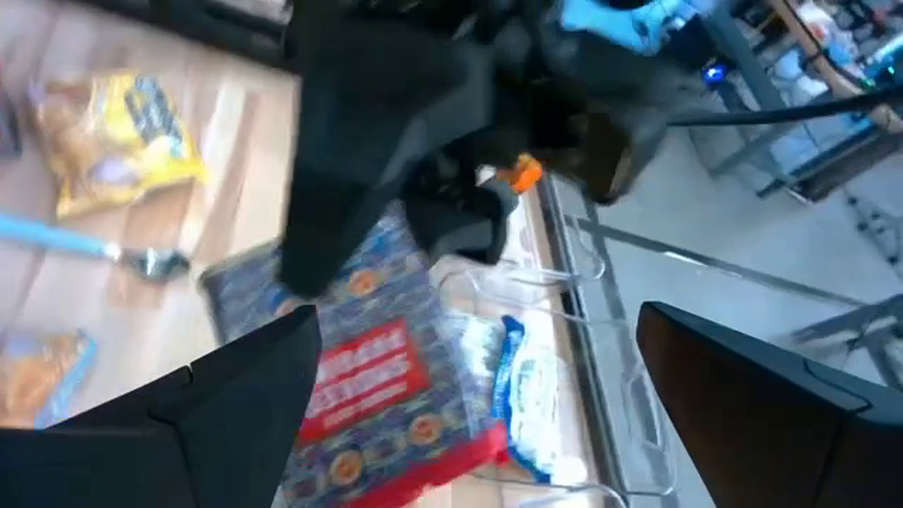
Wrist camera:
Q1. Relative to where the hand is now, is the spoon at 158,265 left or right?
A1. left

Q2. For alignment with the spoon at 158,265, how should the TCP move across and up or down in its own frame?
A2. 257 mm to the left, 92 mm down

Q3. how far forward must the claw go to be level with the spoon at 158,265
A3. 262 mm

